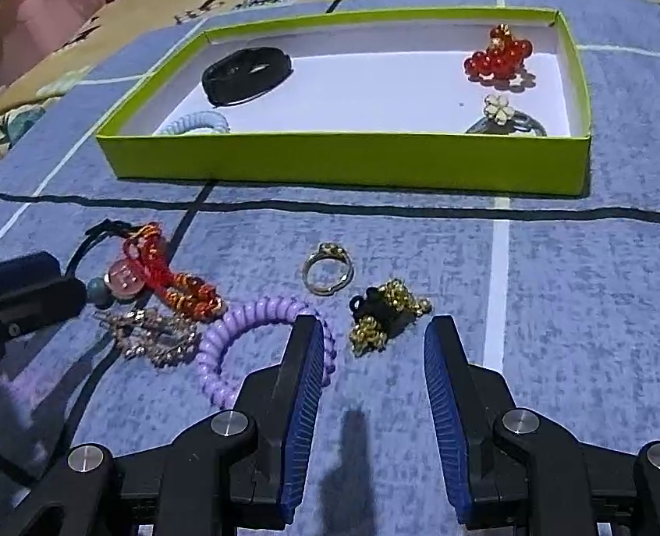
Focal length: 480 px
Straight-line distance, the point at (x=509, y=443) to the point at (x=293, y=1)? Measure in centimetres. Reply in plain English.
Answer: The distance from the point at (x=509, y=443) to the point at (x=293, y=1) is 70.4 centimetres.
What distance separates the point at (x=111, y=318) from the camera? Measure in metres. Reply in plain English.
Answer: The point at (x=111, y=318) is at a depth of 0.209 metres.
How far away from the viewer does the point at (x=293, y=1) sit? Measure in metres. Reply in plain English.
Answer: The distance between the lens and the point at (x=293, y=1) is 0.631 metres.
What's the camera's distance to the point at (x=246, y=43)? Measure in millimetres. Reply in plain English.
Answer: From the viewpoint of this photo, the point at (x=246, y=43) is 348 millimetres away.
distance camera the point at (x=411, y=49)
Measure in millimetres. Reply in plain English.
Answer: The range from the camera to the point at (x=411, y=49) is 312 millimetres.
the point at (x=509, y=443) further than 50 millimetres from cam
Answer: yes
